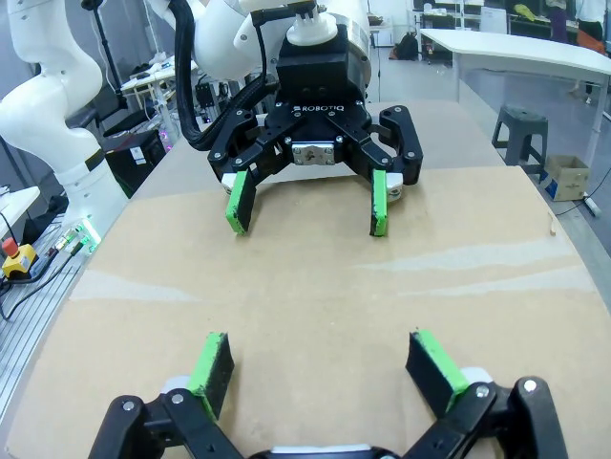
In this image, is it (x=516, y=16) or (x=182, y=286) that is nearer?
(x=182, y=286)

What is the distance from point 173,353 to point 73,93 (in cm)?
62.0

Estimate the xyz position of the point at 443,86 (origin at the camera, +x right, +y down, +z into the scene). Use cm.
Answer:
(137.1, -150.0, 305.5)

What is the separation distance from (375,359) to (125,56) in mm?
4615

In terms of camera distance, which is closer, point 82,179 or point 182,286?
point 182,286

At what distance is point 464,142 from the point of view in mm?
502

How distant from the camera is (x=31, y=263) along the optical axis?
2.136ft

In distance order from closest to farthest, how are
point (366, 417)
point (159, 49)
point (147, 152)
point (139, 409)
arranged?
point (139, 409), point (366, 417), point (147, 152), point (159, 49)

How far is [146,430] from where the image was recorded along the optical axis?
0.275ft

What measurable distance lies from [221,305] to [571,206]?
2061 millimetres

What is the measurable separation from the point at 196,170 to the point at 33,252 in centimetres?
52.8

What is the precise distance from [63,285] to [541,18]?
5.521 m

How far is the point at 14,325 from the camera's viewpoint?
0.502m

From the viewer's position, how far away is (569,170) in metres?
1.487

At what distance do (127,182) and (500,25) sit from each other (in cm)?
381.0

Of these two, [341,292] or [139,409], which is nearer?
[139,409]

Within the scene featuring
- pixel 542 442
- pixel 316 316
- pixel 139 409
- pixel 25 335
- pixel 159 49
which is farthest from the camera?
pixel 159 49

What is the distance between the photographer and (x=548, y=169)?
5.392ft

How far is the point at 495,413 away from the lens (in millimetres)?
81

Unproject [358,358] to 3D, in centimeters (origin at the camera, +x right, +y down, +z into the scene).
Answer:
(2.3, 5.2, 14.3)

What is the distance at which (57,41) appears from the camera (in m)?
0.431

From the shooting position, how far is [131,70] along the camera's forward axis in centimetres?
362.7

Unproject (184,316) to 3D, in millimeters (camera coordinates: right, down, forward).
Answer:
(-65, 42, 174)
